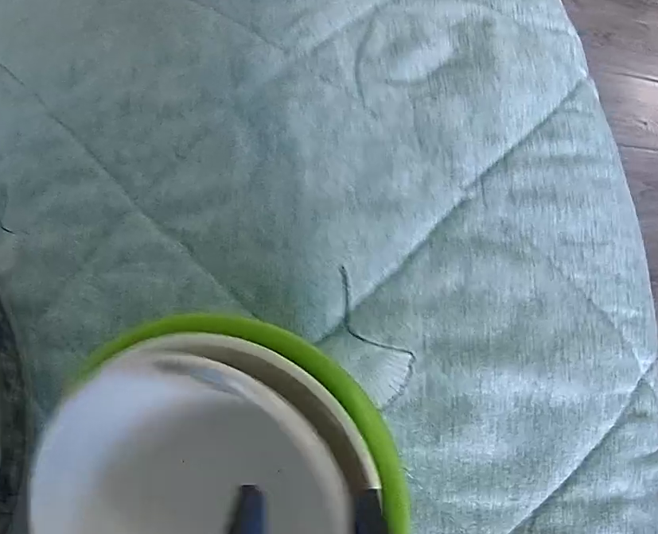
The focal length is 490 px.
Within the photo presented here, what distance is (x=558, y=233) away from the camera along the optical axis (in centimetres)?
18.1

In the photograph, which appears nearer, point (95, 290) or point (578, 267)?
point (578, 267)

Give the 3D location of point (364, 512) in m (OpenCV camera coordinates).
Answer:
(0.008, 0.051, 0.093)

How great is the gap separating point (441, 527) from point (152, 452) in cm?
10.6

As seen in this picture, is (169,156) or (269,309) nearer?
(269,309)

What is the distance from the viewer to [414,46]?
215mm

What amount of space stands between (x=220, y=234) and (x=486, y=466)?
5.40 inches

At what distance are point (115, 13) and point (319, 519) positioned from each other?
0.29 m

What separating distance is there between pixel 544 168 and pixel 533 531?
145 millimetres

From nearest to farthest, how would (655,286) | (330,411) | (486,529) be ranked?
(330,411)
(486,529)
(655,286)

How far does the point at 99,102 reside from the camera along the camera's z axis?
229 millimetres

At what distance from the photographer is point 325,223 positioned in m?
0.19

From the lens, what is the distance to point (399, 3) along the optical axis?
22.5 cm

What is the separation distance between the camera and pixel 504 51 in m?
0.21

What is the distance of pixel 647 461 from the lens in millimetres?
152

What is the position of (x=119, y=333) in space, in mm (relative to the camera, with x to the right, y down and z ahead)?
(-88, 25, 190)

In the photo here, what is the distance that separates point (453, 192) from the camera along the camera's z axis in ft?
0.63
